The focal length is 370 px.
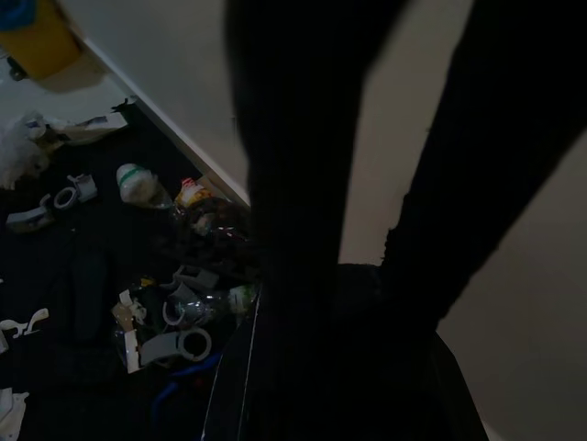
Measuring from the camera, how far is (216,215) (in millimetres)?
449

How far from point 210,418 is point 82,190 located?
1.769 feet

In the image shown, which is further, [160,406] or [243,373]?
[160,406]

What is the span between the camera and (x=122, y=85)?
0.613 metres

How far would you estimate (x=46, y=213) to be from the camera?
49.3 centimetres

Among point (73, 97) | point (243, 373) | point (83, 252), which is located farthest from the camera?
point (73, 97)

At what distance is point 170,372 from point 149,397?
31mm

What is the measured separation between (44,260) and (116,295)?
4.66 inches

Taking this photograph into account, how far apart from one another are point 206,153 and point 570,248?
1.322 feet

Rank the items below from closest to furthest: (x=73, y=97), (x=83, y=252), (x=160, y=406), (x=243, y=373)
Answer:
(x=243, y=373)
(x=160, y=406)
(x=83, y=252)
(x=73, y=97)

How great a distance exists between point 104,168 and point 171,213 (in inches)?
5.85

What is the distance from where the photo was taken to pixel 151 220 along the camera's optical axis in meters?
0.483

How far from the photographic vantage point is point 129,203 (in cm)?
49.2

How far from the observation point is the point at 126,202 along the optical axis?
488 mm

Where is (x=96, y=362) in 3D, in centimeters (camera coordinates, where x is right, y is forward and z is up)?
(-20.6, 39.4, -15.4)

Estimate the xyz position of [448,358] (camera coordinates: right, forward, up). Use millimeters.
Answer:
(30, 72, -27)

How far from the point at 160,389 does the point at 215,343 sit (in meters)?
0.070

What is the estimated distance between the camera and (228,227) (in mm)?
445

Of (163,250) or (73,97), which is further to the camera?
(73,97)

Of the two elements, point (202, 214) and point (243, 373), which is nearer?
point (243, 373)

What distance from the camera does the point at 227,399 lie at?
0.063 m

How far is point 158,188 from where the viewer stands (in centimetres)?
49.5

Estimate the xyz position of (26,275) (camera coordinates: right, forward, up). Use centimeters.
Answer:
(-32.9, 46.3, -7.4)
